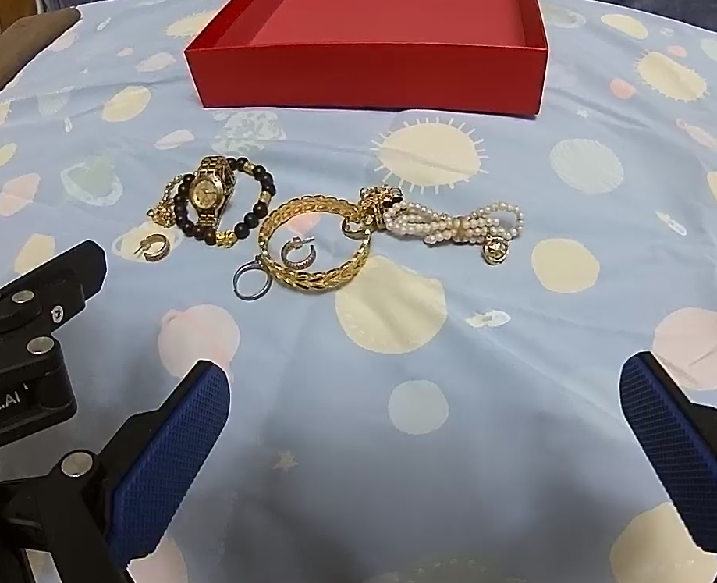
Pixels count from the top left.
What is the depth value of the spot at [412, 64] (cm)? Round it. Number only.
26

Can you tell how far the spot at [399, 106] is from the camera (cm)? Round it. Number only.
29

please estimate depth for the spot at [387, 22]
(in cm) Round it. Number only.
36

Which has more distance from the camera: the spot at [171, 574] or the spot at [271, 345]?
spot at [271, 345]

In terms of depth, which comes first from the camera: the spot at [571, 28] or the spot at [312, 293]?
spot at [312, 293]

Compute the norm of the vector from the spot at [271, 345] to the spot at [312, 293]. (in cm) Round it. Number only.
3

